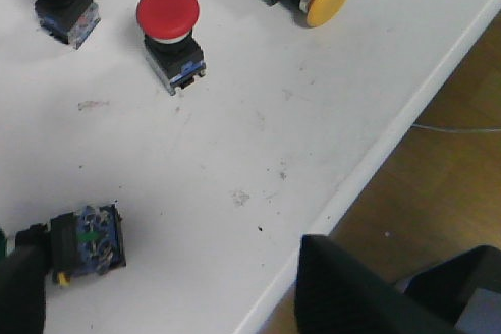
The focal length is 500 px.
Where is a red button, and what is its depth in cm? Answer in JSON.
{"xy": [167, 10], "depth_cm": 29.5}
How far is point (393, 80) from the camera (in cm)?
34.2
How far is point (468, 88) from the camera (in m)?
1.181
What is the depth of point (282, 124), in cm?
33.5
